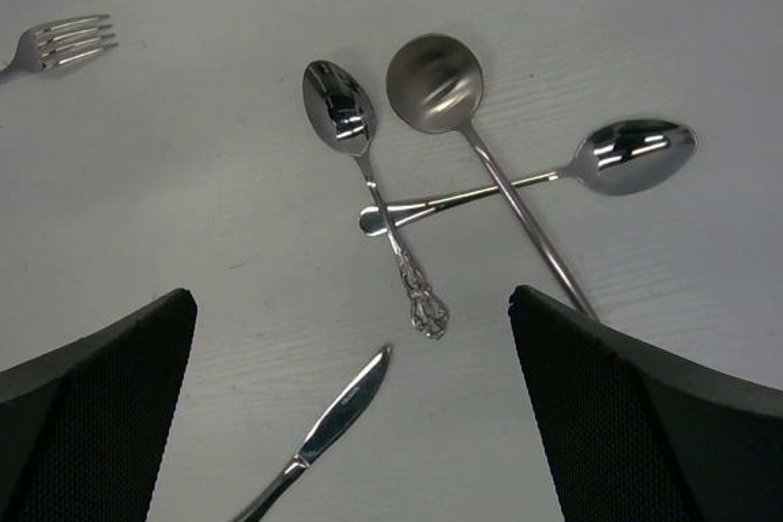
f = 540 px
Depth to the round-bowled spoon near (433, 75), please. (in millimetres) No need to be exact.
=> around 264 millimetres
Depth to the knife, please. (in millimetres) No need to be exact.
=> around 316 millimetres
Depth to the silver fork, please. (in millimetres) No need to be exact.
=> around 339 millimetres
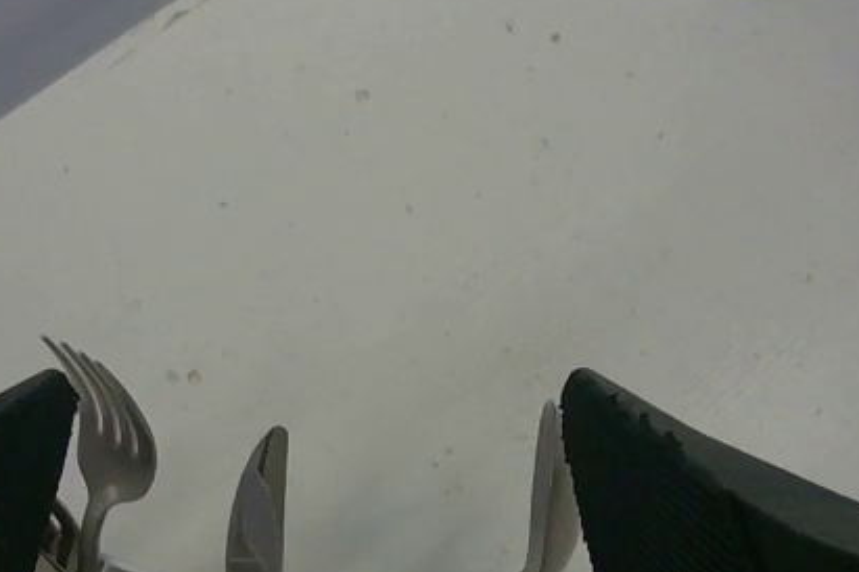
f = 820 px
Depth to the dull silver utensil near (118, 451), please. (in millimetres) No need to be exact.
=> around 221 millimetres
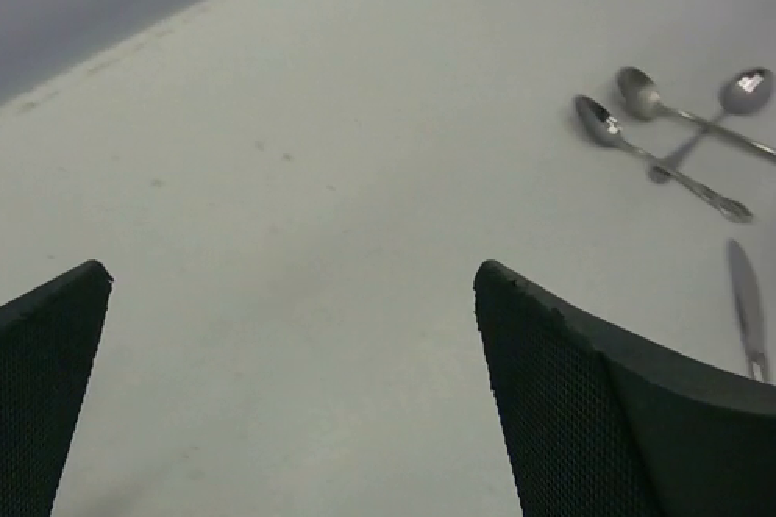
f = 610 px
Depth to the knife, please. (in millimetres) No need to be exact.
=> around 451 millimetres
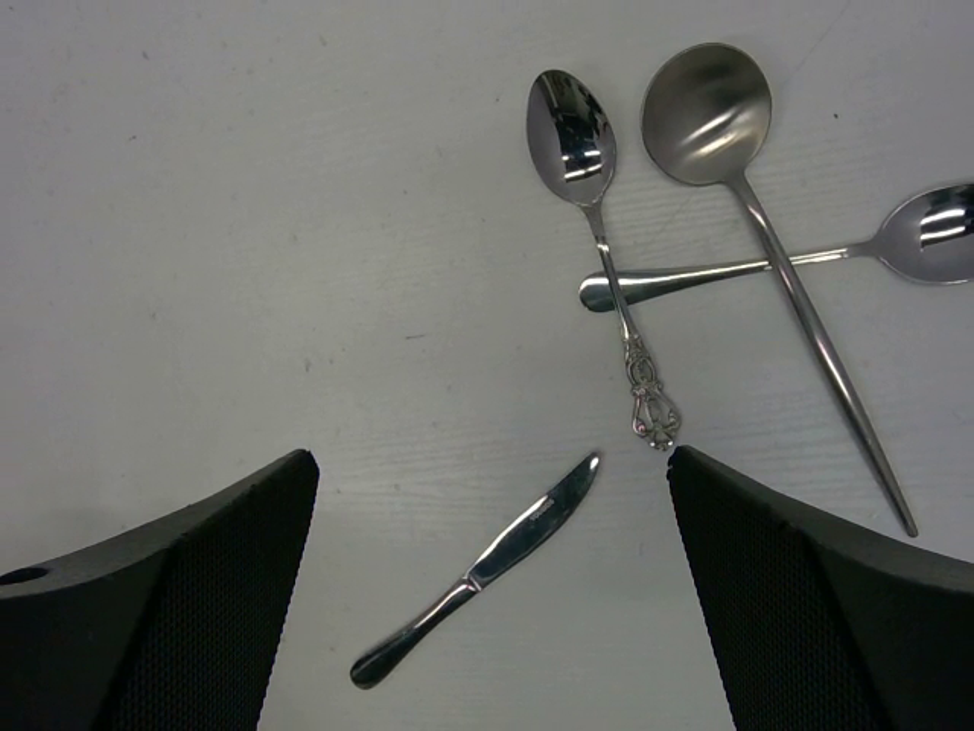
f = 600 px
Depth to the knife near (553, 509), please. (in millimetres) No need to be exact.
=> around 283 millimetres
